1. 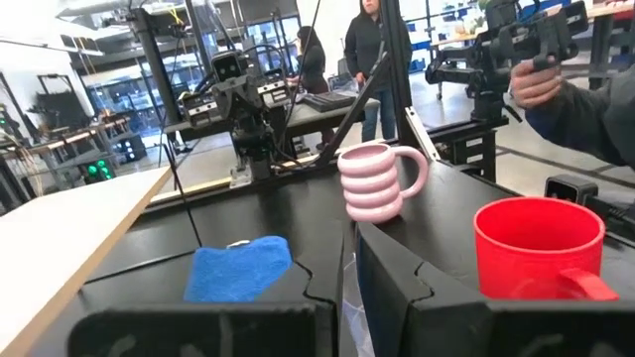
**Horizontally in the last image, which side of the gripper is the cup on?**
right

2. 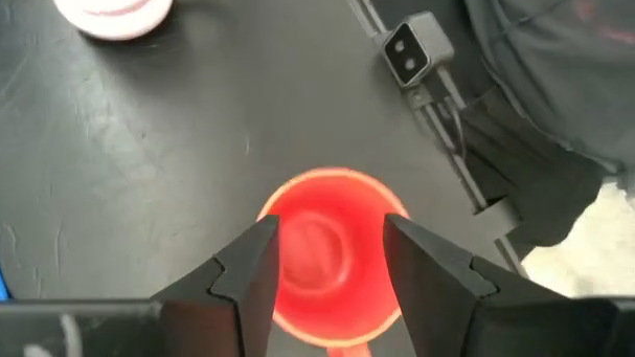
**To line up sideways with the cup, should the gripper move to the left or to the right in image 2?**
left

